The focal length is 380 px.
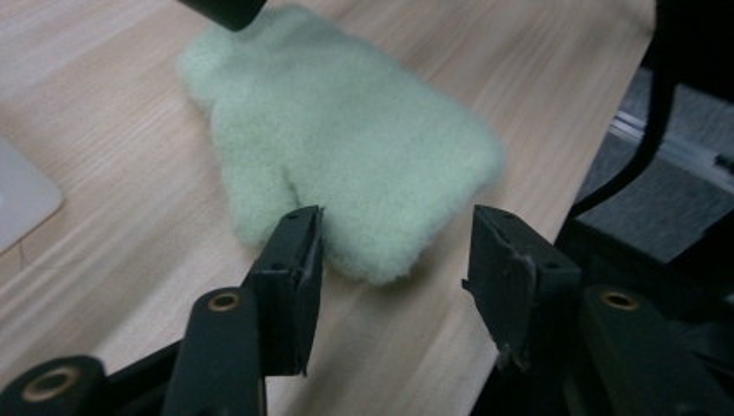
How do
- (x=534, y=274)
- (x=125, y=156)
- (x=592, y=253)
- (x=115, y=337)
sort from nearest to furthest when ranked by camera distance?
(x=534, y=274) → (x=115, y=337) → (x=125, y=156) → (x=592, y=253)

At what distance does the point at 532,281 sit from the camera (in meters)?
0.069

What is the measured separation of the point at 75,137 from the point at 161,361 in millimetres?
111

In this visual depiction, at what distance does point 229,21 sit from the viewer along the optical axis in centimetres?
11.7

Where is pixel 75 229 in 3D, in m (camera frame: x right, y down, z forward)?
(-0.091, 0.007, 0.116)

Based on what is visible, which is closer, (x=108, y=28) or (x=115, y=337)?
(x=115, y=337)

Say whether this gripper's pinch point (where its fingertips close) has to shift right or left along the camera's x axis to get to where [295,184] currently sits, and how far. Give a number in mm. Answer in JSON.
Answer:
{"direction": "left", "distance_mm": 30}

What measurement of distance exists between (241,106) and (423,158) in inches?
2.31

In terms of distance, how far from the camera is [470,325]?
11.4cm

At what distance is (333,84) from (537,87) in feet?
0.316

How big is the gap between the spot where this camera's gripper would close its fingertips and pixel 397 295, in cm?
2.0

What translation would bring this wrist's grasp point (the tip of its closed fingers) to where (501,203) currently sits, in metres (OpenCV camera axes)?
(0.038, -0.009, 0.021)

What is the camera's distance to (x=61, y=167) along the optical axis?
0.413ft

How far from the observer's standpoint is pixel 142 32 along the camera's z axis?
6.25 inches

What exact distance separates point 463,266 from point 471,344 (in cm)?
2.4

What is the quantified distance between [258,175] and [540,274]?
8.0 cm

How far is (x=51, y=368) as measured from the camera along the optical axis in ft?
0.178

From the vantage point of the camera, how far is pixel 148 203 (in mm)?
123

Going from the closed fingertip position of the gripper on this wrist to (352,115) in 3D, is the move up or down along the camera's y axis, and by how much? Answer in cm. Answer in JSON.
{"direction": "up", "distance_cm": 3.6}

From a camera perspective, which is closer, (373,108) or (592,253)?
(373,108)

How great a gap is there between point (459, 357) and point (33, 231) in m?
0.135

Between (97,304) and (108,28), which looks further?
(108,28)

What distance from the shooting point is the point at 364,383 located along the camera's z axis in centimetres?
10.4

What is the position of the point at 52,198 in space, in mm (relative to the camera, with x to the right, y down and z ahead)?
(-95, -3, 113)

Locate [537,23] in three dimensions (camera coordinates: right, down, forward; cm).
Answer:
(8.4, -9.1, 18.4)

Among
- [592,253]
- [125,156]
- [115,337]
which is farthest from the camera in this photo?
[592,253]

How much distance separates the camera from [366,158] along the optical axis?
0.355ft
